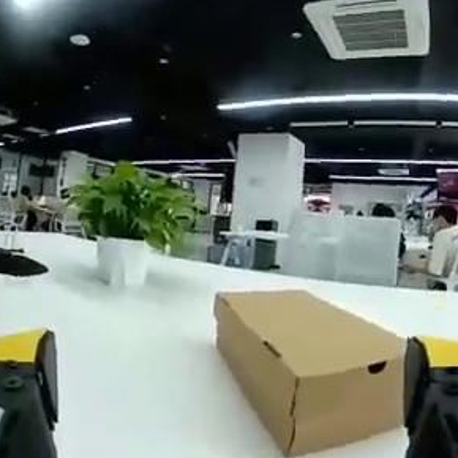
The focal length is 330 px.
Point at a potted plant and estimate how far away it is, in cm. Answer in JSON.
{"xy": [133, 209], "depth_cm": 80.6}
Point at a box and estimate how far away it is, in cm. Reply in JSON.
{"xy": [318, 370], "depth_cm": 23.6}
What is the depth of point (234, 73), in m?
3.592
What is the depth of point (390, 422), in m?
0.246
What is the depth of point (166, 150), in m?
5.360
